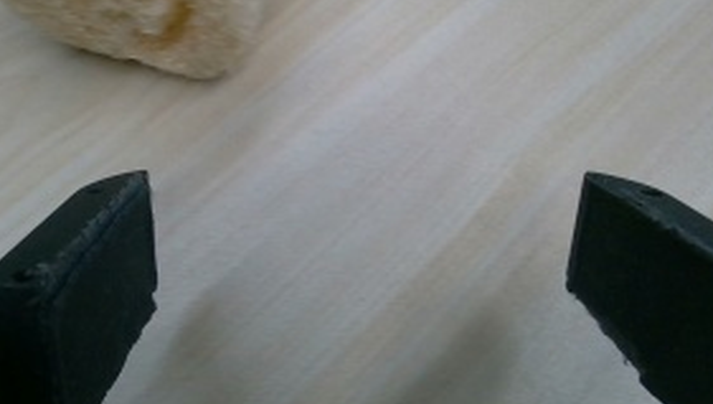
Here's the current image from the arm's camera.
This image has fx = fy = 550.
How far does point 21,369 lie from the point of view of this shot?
About 61 millimetres.
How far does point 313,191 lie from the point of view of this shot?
About 131 millimetres.
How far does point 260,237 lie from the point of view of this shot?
About 125 millimetres.
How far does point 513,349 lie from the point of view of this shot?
About 119 millimetres.
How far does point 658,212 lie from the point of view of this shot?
About 80 millimetres.
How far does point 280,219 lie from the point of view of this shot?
About 127 millimetres.
